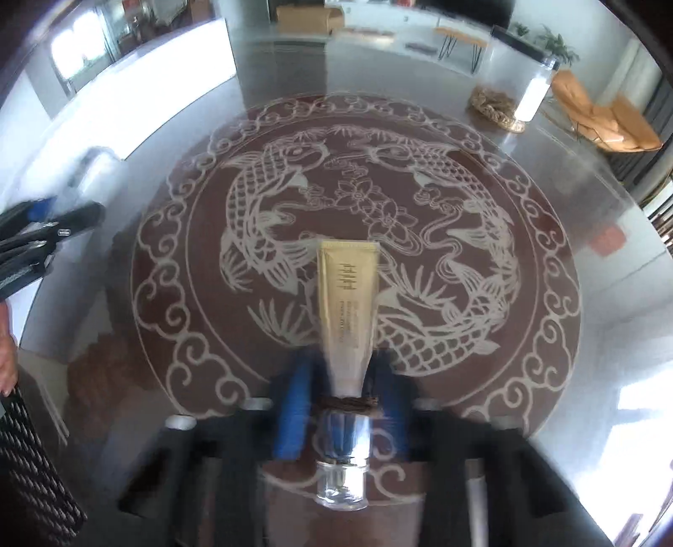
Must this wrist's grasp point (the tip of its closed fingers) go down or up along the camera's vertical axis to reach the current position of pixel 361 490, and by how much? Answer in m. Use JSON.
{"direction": "down", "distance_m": 0.051}

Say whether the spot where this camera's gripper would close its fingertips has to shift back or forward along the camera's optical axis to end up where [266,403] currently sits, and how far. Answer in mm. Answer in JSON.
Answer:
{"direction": "back", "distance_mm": 50}

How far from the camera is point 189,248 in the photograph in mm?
148

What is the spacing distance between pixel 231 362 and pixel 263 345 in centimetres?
2.1

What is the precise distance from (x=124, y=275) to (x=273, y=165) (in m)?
0.14

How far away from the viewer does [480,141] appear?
0.632 ft

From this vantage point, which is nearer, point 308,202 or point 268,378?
point 268,378

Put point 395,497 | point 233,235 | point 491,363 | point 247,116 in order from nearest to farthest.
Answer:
1. point 395,497
2. point 491,363
3. point 233,235
4. point 247,116

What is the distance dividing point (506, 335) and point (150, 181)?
299mm

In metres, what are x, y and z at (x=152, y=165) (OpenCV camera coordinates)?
(-0.181, -0.118, 0.180)

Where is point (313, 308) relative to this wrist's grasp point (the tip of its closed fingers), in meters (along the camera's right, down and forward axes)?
(-0.015, -0.026, 0.006)

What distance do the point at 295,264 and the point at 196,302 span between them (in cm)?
6.4

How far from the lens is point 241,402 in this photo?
0.12 metres

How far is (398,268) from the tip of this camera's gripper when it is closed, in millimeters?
59

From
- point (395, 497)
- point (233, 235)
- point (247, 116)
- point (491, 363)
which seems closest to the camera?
point (395, 497)

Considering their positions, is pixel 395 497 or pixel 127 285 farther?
pixel 127 285

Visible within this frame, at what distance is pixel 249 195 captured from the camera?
162 millimetres

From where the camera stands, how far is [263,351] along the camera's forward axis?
0.13 m

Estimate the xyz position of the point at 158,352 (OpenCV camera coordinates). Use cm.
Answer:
(-10.9, 3.8, 12.4)

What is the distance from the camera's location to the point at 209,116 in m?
0.20

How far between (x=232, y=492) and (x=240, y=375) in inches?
3.35

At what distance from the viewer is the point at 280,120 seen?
7.59 inches

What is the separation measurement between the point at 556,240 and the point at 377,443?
20.2 cm

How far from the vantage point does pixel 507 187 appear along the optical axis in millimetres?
172

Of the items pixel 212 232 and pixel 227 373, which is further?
pixel 212 232

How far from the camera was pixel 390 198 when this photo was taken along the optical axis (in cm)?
16.1

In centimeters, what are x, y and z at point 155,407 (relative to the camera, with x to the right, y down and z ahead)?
(-11.0, 7.0, 11.3)
